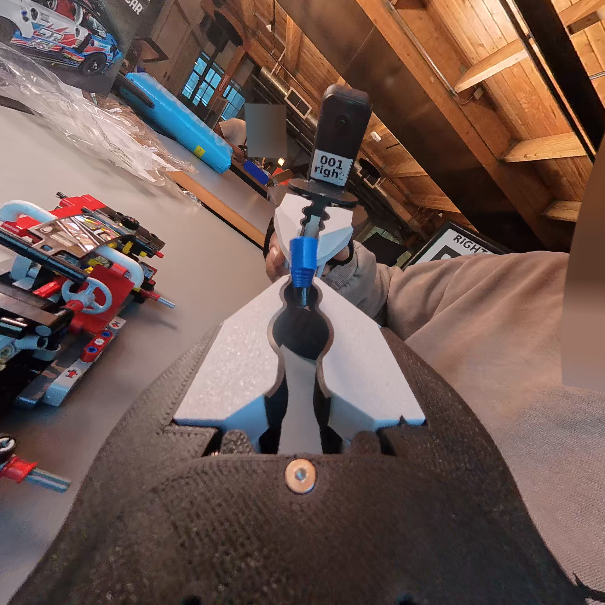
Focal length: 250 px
foreground pick, the spot at (x=507, y=562) vs the spot at (x=36, y=42): the spot at (x=507, y=562)
straight-line distance the spot at (x=171, y=274) to the spot at (x=507, y=196): 4863 mm
front-most of the spot at (x=171, y=274), the spot at (x=233, y=603): the spot at (x=233, y=603)
the spot at (x=507, y=196) depth estimate: 3698 mm
